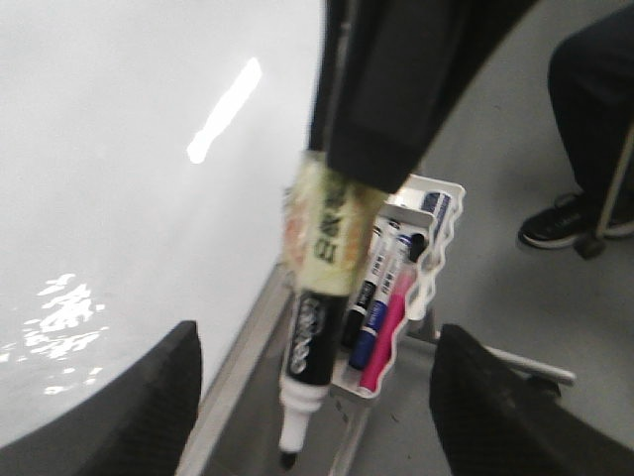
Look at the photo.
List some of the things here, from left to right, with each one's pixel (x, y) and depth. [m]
black marker: [345, 210]; 0.148 m
blue marker: [361, 354]; 0.425 m
pink marker: [380, 356]; 0.424 m
white plastic basket: [414, 182]; 0.636 m
black shoe: [559, 226]; 1.257 m

